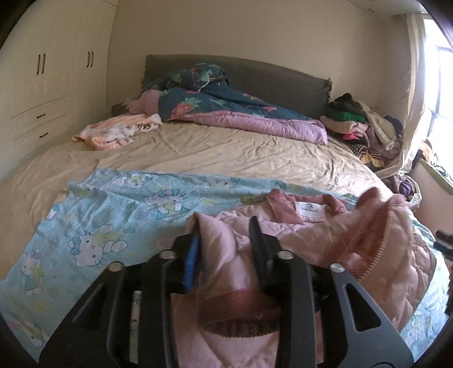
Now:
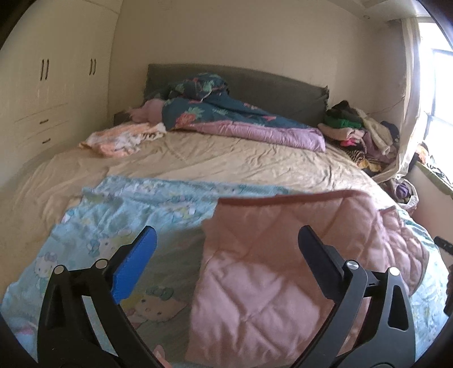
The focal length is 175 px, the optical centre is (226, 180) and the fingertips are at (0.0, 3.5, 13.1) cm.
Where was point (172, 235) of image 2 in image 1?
[155, 233]
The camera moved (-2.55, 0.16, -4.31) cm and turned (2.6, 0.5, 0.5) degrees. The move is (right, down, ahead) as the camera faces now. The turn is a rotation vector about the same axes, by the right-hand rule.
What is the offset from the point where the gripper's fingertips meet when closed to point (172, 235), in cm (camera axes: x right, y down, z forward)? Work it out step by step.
Same point in image 1: (155, 233)
Lens distortion: too large to triangulate
Depth by eye ≈ 34.4 cm
Right of the camera ≈ -11.3 cm
Down from the camera ≈ 11.7 cm
From the fingertips = (right, down, depth) - fingertips = (-11.3, 11.7, 34.4) - (0.0, 3.5, 13.1) = (-11.3, 8.2, 21.3) cm
If I closed now, would that point be between the fingertips? no
